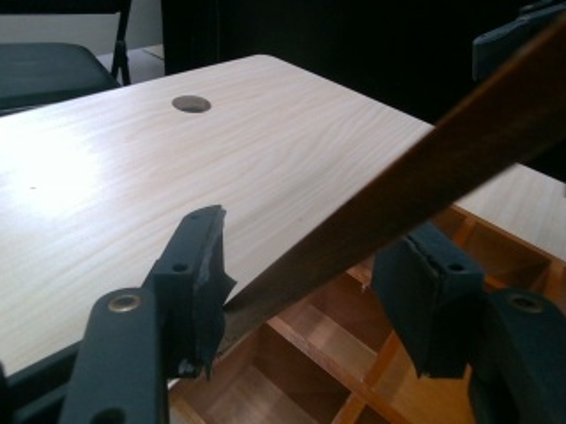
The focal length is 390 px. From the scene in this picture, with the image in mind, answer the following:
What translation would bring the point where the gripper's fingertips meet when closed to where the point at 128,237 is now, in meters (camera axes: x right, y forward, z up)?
(-0.126, 0.184, -0.013)

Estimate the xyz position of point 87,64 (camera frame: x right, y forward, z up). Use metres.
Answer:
(-0.551, 1.047, 0.417)

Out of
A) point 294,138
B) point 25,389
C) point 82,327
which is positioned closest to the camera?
point 25,389

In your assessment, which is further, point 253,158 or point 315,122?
point 315,122

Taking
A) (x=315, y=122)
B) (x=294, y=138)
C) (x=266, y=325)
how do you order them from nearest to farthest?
(x=266, y=325) < (x=294, y=138) < (x=315, y=122)

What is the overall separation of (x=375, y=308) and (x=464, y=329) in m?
0.181

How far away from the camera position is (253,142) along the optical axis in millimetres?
444

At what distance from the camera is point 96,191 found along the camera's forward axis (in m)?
0.330

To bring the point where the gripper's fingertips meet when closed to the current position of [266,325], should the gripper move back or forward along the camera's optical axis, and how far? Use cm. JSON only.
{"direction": "forward", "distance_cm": 8.9}

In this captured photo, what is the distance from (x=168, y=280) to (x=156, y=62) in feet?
7.031

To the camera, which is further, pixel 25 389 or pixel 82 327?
pixel 82 327

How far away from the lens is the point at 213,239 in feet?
0.278

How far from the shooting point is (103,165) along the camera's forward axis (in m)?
0.361

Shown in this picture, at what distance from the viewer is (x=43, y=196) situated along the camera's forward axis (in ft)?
1.027

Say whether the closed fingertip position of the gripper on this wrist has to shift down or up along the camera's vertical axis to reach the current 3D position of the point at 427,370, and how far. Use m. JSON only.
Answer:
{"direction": "down", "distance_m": 0.023}

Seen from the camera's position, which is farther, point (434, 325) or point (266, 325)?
point (266, 325)

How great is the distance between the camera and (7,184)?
0.316 m

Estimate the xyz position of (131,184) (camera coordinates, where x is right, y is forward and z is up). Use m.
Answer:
(-0.140, 0.346, 0.025)

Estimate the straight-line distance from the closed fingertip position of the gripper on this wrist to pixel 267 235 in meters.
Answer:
0.217

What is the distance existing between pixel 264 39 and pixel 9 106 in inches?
31.81

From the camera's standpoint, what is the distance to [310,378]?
202mm

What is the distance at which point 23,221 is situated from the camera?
289mm

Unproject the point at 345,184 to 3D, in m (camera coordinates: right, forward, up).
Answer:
(0.066, 0.411, 0.029)

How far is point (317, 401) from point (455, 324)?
0.524 feet

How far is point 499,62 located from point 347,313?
0.187m

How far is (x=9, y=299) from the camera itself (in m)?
0.238

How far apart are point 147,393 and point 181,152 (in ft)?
1.229
